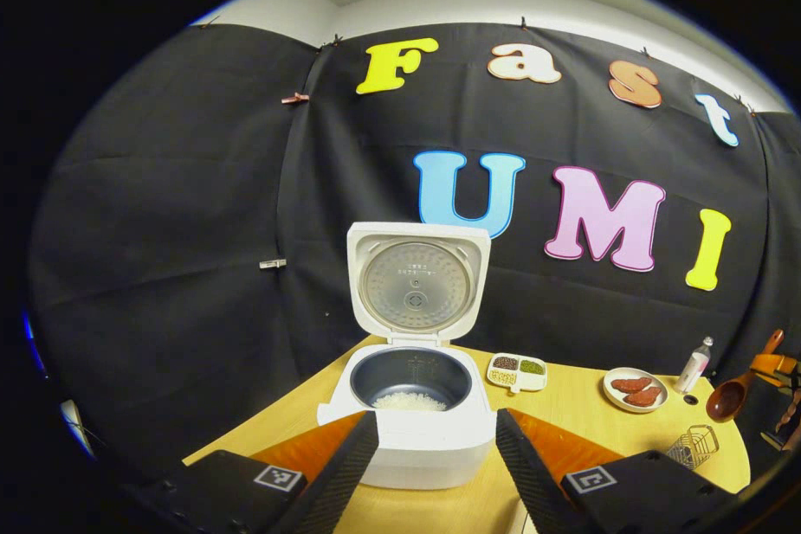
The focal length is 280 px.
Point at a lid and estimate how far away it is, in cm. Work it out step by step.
Position in the image: (416, 262)
Edge pixels: (349, 278), (483, 285)
Size in pixels = √((483 - 349)² + (285 - 278)²) = 134 px
Real size ≈ 24.0 cm
Distance = focal length · real size / size in pixels = 280 · 24.0 / 134 = 50.1 cm
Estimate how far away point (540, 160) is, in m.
0.665
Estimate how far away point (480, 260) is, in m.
0.458
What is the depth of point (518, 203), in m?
0.722
